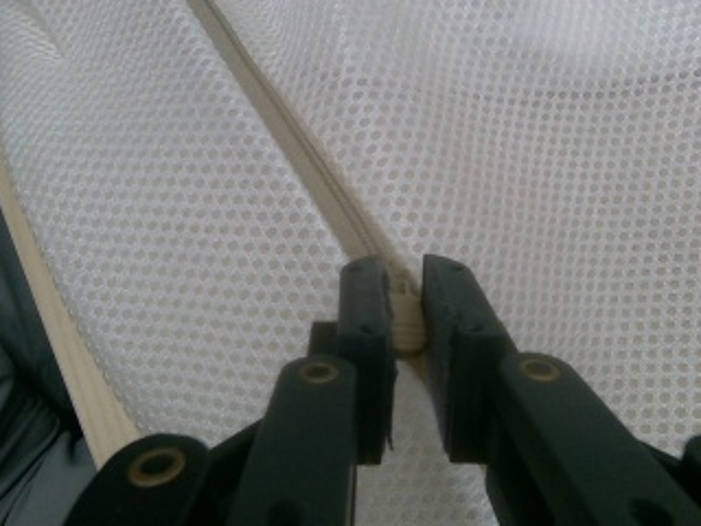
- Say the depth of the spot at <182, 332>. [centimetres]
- About 9.8 centimetres
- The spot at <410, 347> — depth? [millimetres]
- About 89 millimetres
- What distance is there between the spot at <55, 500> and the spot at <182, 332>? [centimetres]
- About 19.3 centimetres
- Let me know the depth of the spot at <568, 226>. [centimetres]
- About 13.8 centimetres
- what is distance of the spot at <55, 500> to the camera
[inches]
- About 8.9 inches
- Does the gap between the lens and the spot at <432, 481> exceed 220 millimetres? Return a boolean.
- False
